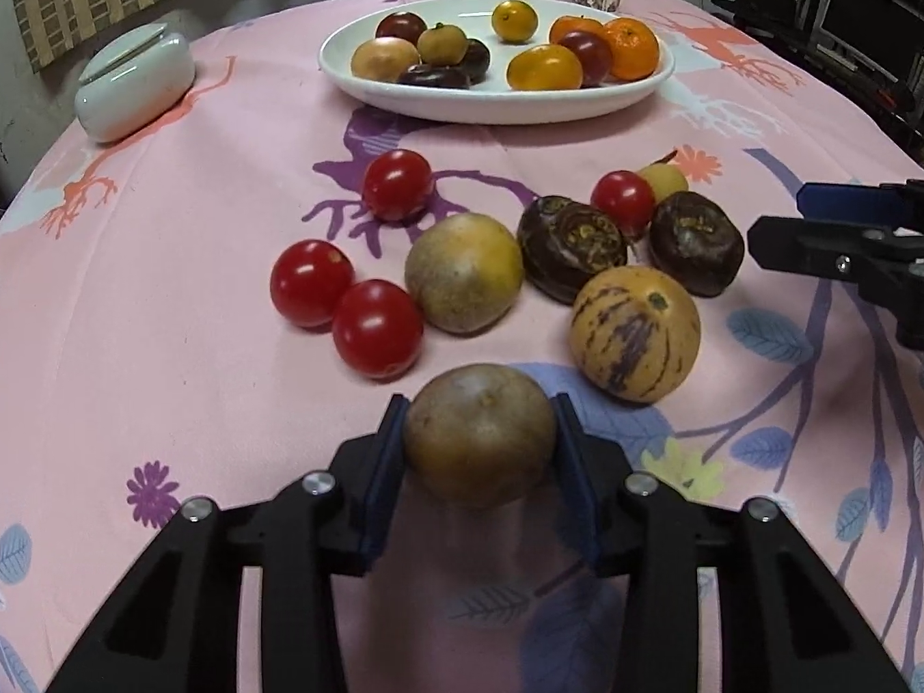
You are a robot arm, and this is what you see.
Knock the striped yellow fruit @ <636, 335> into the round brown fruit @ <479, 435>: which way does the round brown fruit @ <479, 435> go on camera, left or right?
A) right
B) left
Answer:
B
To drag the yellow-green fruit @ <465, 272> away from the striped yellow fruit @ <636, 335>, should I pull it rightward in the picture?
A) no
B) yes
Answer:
A
